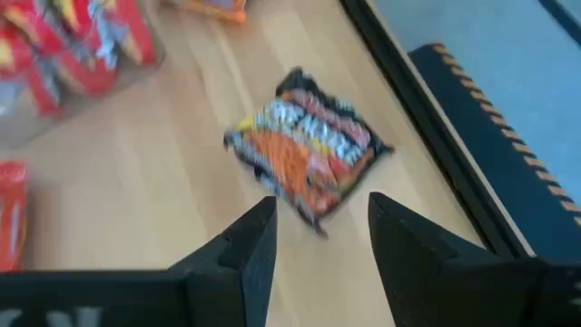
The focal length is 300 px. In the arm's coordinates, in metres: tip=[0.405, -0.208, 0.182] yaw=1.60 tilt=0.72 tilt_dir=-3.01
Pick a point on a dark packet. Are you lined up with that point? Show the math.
Dark packet: at (308, 151)
Spot straight below the gripper: (315, 251)
Error right in the image ~ -0.004 m
Error up in the image ~ 0.087 m
Image right, in the arm's axes = (cos(yaw), sin(yaw)) = (cos(1.60), sin(1.60)) = (-0.029, 1.000)
Image up, in the arm's axes = (-sin(yaw), cos(yaw)) = (-1.000, -0.029)
Move = error right * image right + error up * image up = -0.004 * (-0.029, 1.000) + 0.087 * (-1.000, -0.029) = (-0.087, -0.007) m
Goal = tip + move = (0.405, -0.208) + (-0.087, -0.007) = (0.318, -0.215) m
Distance to move = sqrt((-0.087)**2 + (-0.007)**2) = 0.087 m
Lined up (within 0.02 m)? 0.087 >= 0.02, so no
